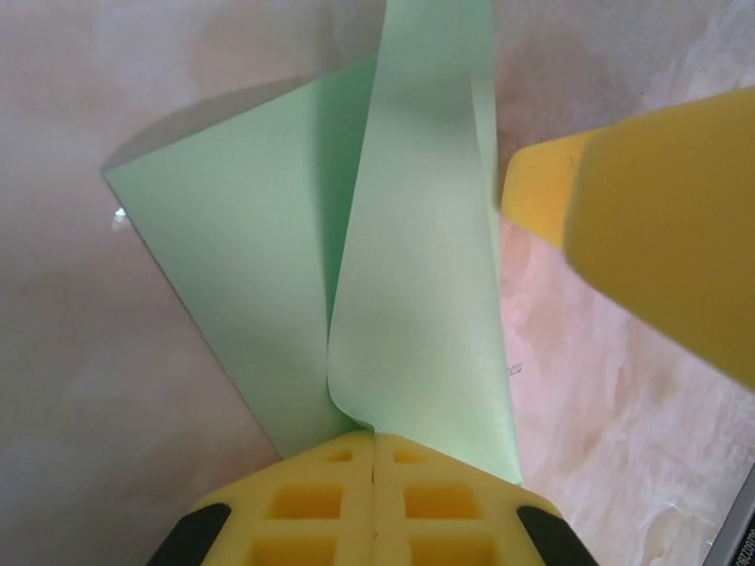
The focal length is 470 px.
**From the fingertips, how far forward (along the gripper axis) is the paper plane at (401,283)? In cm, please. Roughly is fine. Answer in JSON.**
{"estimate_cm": 1}

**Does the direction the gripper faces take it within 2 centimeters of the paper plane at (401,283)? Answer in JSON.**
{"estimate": false}

